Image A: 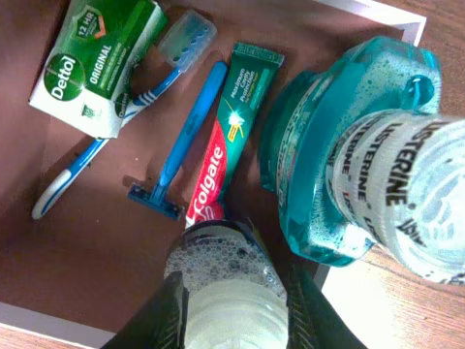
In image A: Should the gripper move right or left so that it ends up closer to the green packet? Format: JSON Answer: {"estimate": "left"}
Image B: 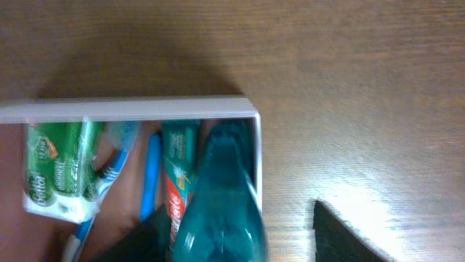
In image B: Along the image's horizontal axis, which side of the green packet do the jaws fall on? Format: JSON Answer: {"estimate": "right"}
